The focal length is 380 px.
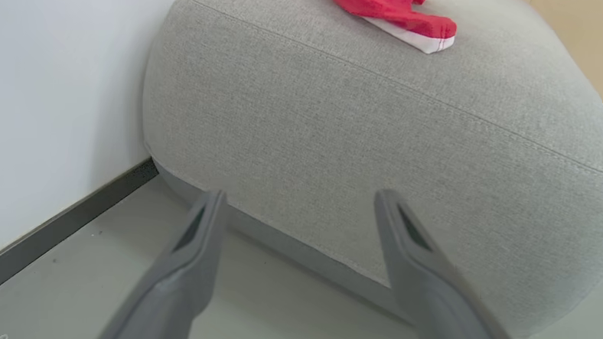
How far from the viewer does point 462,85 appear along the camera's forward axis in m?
0.337

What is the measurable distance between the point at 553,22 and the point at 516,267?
1623 mm

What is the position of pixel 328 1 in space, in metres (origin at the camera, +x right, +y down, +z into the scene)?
(0.030, -0.182, 0.391)

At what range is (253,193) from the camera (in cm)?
44.3

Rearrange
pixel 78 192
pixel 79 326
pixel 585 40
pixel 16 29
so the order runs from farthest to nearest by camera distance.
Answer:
1. pixel 585 40
2. pixel 78 192
3. pixel 79 326
4. pixel 16 29

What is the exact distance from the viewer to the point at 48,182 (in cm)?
44.8

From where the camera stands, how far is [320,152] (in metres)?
0.376

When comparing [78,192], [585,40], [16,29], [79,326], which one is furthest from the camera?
[585,40]

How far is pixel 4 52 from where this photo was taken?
0.324 metres

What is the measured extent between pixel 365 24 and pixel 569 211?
256 mm

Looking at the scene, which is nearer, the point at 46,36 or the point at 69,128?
the point at 46,36

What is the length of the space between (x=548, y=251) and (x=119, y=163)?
0.544 m

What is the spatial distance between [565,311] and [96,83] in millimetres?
572

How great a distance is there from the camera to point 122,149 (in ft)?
1.770

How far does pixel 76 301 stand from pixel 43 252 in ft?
0.293

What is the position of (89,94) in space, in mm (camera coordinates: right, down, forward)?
(-251, -89, 436)

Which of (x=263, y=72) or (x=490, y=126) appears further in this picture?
(x=263, y=72)

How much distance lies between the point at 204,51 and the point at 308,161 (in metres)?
0.160

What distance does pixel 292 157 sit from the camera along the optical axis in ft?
1.285

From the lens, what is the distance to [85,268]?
48.5cm

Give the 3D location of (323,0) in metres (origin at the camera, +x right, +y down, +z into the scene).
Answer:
(0.024, -0.182, 0.390)

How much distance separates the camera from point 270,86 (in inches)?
14.64

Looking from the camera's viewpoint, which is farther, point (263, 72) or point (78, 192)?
point (78, 192)
